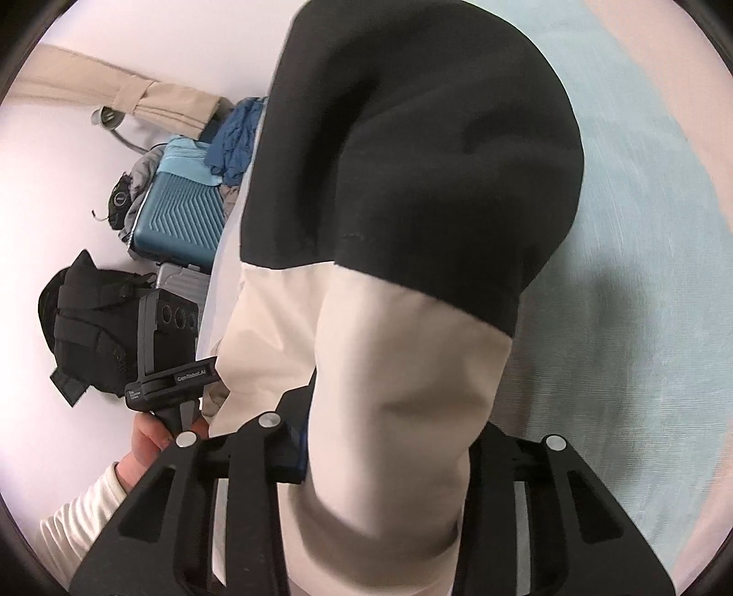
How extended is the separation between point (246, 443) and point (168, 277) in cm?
84.1

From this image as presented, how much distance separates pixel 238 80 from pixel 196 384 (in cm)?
87.3

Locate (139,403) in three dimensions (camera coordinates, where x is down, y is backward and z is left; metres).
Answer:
(0.096, -0.183, 0.216)

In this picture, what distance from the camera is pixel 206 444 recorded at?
68 mm

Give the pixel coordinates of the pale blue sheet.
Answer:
(642, 229)

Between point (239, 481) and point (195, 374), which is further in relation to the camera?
point (195, 374)

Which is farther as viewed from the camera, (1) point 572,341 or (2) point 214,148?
(2) point 214,148

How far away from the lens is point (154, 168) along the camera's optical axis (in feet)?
2.054

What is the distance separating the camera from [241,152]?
0.649 metres

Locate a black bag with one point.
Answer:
[87, 321]

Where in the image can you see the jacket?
(403, 366)

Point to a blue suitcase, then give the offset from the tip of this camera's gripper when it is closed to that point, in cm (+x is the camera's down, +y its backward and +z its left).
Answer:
(183, 215), offset (-29.7, -55.3, 57.1)

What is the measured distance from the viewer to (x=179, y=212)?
675 mm

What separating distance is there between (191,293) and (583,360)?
908 mm

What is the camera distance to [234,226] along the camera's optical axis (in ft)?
1.923

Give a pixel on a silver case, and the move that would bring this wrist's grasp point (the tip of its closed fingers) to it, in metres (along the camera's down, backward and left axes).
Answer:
[183, 284], offset (-0.086, -0.583, 0.571)

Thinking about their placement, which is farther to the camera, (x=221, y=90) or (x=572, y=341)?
(x=221, y=90)

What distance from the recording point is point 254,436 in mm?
70

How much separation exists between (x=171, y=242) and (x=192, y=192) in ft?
0.554

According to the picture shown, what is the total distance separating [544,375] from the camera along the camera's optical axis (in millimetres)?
125

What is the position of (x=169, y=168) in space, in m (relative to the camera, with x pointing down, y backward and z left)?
(-0.410, -0.629, 0.622)

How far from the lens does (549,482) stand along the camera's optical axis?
2.05 inches
